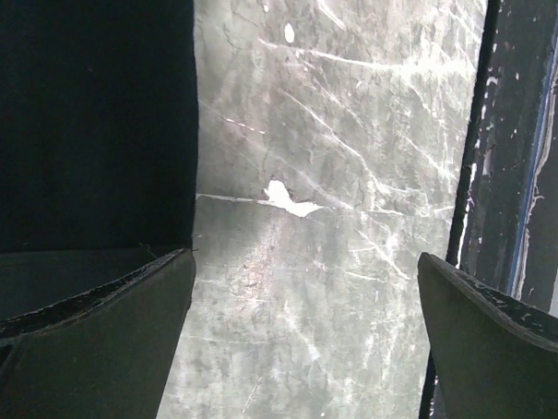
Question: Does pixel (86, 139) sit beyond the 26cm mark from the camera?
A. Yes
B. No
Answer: B

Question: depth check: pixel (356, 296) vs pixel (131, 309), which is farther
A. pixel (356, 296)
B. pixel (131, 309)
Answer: A

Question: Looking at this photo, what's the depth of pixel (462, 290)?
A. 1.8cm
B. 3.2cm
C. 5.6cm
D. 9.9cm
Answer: D

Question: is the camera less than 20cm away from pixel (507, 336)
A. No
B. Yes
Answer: B

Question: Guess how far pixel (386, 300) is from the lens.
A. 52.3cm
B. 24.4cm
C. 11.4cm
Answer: B

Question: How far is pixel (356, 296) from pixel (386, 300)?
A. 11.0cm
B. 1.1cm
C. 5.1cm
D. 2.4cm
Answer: D

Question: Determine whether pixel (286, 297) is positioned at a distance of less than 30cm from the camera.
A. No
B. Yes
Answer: B

